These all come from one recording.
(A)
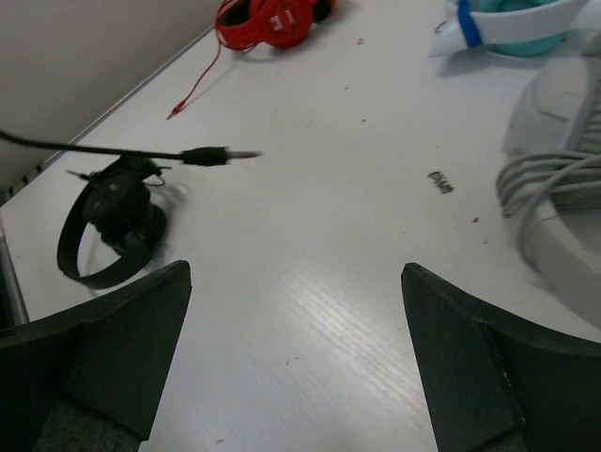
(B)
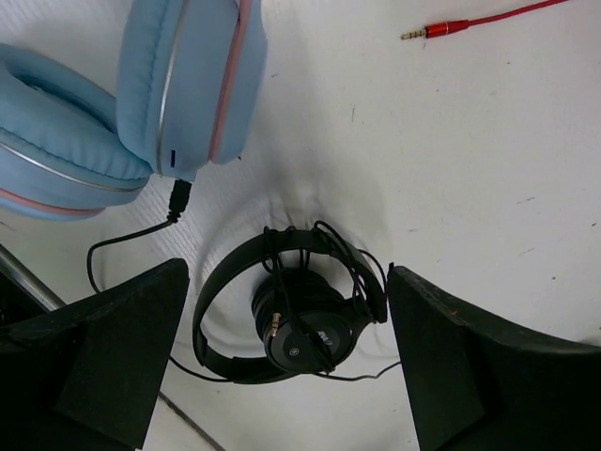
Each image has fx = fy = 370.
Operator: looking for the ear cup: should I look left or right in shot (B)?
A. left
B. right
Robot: A.
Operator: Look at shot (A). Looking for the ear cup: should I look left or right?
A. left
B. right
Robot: B.
